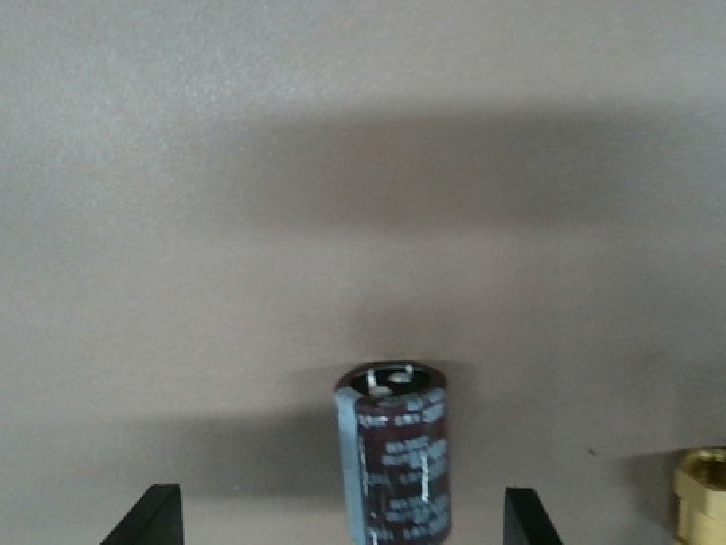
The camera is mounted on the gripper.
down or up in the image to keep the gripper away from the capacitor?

down

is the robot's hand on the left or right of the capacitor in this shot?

left

